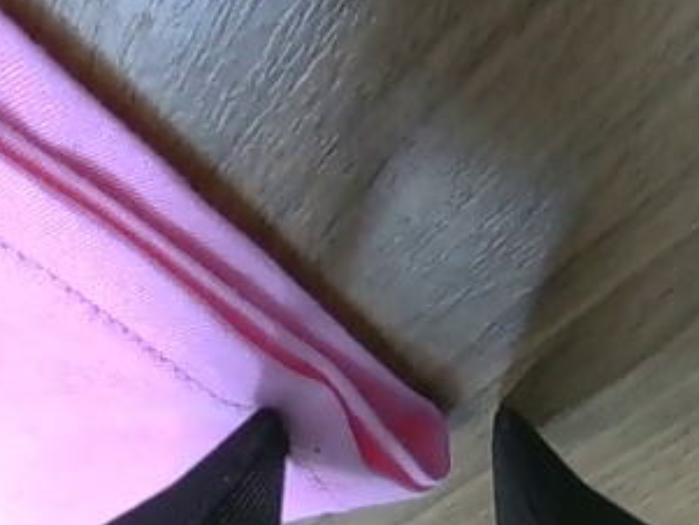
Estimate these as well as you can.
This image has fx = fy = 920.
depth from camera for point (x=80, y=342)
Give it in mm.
140
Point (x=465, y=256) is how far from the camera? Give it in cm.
12.2
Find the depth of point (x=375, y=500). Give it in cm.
15.6
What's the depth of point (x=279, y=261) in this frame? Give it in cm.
13.0
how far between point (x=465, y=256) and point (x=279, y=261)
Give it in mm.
26
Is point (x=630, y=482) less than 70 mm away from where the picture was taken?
Nope
